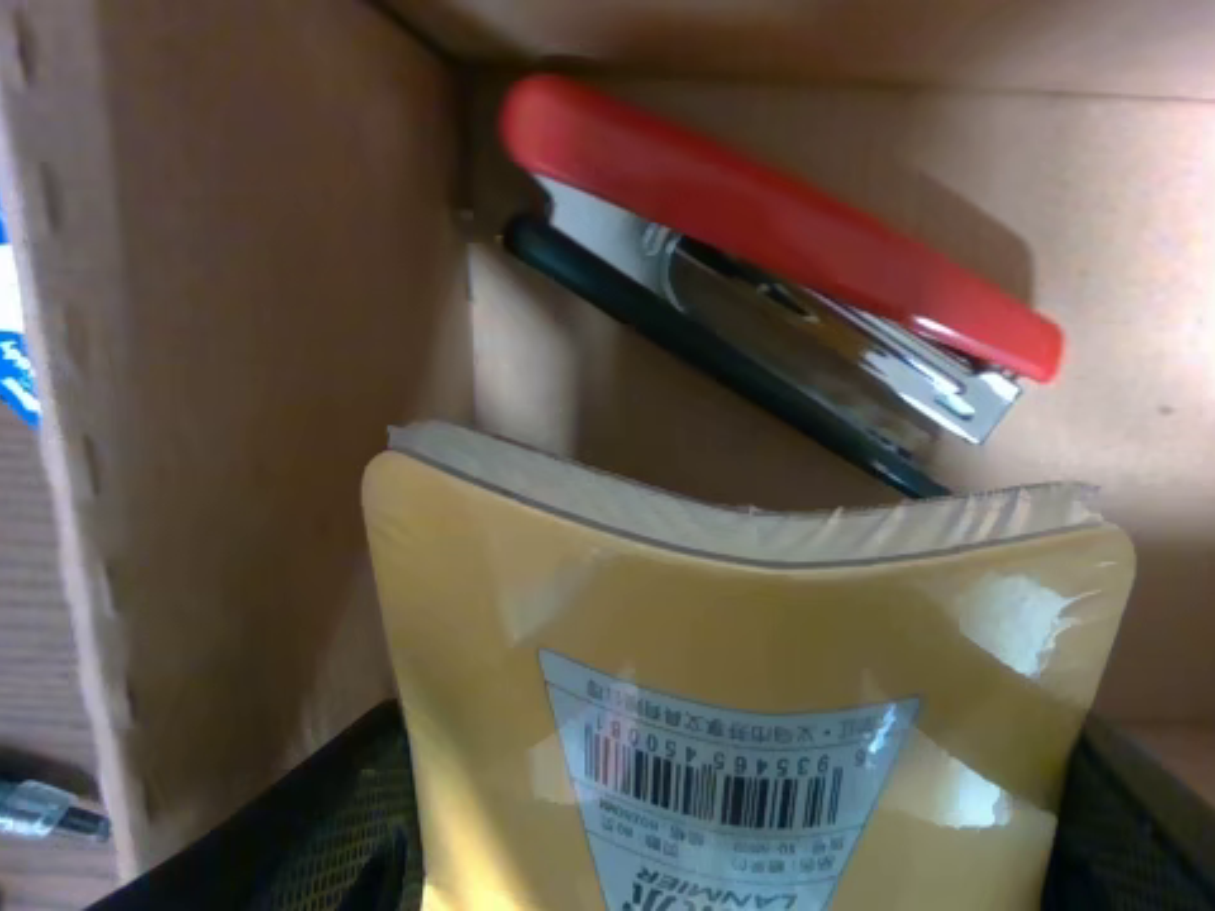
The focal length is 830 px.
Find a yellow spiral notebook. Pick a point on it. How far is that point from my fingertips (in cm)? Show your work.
Where the fingertips would meet: pixel (714, 747), depth: about 9.5 cm
Yellow spiral notebook: pixel (747, 704), depth: about 6.8 cm
Ahead = object depth - fingertip depth = 6.8 - 9.5 = -2.7 cm
Right of the fingertips: about 0.3 cm
Down from the fingertips: about -1.3 cm
Straight-line distance = sqrt(ahead^2 + right^2 + down^2) = sqrt((-2.7)^2 + 0.3^2 + (-1.3)^2) = 3.0 cm
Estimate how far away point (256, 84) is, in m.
0.084
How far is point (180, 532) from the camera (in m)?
0.075
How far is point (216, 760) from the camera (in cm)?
8.1
